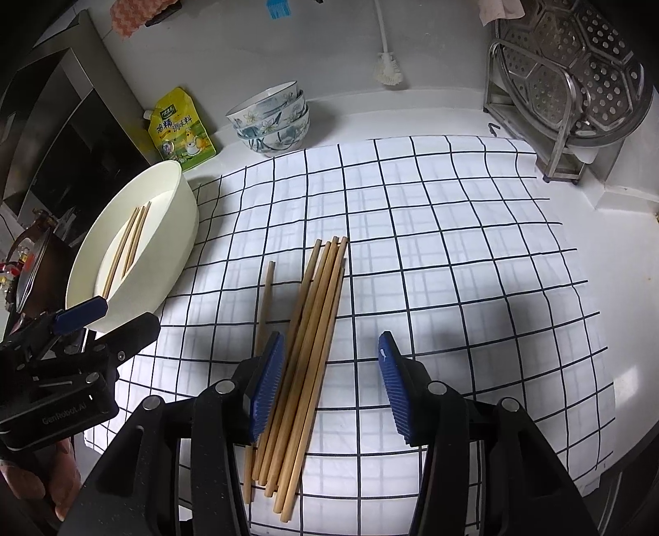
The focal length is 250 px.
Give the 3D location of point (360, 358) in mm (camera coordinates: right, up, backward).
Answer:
(24, -63, -198)

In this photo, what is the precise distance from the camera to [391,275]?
227mm

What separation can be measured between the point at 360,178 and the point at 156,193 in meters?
0.37

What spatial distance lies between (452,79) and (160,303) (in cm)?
58.6

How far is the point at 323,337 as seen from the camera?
209 millimetres

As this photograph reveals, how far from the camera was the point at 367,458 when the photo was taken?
15.8 centimetres

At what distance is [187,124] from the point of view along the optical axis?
0.37 m

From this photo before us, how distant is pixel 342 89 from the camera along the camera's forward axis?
0.35 m

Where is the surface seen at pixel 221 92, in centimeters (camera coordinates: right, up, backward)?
(-20.3, 34.9, -34.1)

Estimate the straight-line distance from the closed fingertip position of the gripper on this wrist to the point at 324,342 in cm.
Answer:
8.1

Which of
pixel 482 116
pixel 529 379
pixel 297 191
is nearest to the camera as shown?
pixel 529 379

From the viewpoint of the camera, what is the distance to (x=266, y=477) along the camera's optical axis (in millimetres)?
159

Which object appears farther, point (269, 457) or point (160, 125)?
point (160, 125)

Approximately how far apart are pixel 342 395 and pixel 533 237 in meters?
0.25

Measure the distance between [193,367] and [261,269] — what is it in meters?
0.13

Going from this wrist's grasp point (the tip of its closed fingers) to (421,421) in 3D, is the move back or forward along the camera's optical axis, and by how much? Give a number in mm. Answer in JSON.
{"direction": "back", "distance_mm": 62}

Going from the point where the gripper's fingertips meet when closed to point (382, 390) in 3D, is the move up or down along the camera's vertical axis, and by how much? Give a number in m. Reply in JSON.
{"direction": "down", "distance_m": 0.049}

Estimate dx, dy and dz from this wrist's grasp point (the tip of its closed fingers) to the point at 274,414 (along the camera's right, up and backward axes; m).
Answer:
(-0.048, -0.073, -0.056)

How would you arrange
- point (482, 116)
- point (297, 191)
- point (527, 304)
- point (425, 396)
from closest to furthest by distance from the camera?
point (425, 396) → point (527, 304) → point (297, 191) → point (482, 116)

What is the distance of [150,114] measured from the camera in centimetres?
32.9

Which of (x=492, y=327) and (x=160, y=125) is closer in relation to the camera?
(x=492, y=327)

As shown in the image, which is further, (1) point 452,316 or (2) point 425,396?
(1) point 452,316

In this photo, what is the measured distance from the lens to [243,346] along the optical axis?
0.23 m

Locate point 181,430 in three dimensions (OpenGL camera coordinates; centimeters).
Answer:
(-5.0, -5.0, -6.3)

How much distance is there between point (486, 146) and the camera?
0.24m

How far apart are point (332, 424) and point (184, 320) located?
0.649 ft

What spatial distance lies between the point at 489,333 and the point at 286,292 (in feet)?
0.62
